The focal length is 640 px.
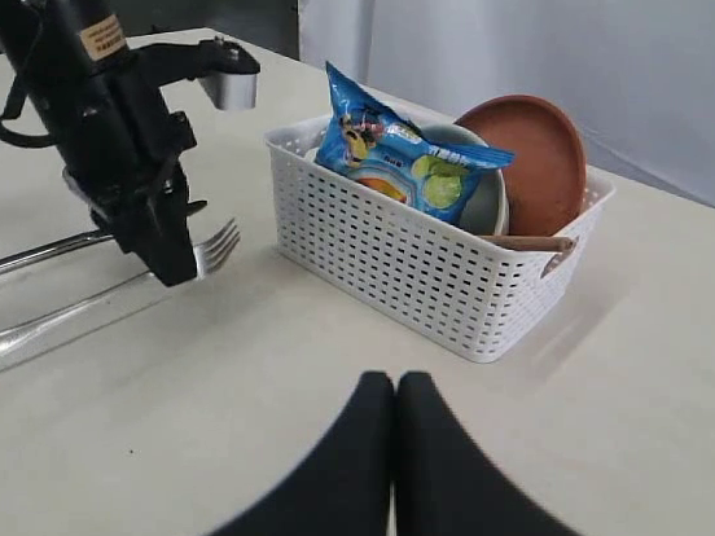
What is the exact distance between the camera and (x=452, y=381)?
0.394 meters

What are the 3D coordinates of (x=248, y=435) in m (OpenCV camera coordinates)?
(-0.059, 0.090, 0.347)

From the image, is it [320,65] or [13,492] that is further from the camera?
[320,65]

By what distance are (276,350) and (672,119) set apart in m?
0.700

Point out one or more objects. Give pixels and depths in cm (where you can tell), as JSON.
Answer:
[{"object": "tines", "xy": [219, 247]}, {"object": "white curtain", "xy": [587, 49], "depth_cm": 88.9}]

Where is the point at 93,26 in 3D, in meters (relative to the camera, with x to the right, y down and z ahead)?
(-0.120, -0.110, 0.297)

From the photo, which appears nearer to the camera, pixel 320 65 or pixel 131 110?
pixel 131 110

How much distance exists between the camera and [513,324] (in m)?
0.397

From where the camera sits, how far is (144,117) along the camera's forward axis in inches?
12.69

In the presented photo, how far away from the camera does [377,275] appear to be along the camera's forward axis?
0.429m

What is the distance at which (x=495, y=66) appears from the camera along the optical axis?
0.986 meters

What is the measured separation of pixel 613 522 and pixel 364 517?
11.67 inches

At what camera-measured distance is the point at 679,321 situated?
0.466m

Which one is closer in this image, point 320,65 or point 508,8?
point 508,8

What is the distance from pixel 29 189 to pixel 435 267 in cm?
36.8

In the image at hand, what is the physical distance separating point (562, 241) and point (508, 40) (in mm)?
698

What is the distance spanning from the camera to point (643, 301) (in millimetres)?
485

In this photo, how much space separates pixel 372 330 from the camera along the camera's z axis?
42.9cm
